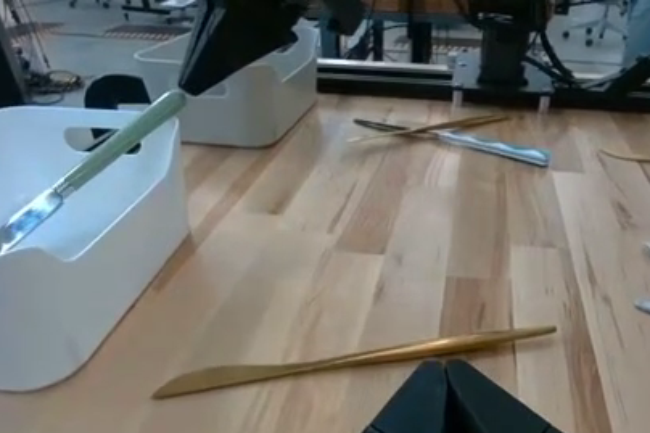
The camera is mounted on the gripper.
Prompt: After spinning the image a half circle, would the light blue handle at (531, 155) lie left or right of centre?
[A] left
[B] right
Response: A

Prompt: To back away from the light blue handle, should the gripper move toward the left or right side of the image?
[A] left
[B] right
Response: A

